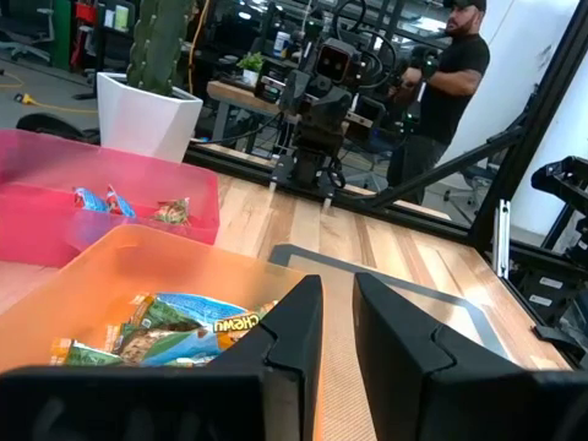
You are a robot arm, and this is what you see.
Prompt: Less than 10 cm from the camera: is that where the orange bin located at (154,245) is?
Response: No

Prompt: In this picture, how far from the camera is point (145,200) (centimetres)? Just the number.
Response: 54.1

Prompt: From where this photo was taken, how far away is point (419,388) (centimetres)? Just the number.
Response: 6.1

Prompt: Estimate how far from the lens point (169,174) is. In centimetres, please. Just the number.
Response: 53.6

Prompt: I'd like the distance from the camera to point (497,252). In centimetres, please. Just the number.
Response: 71.7

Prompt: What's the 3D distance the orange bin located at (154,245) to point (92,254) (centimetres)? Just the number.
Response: 6.1

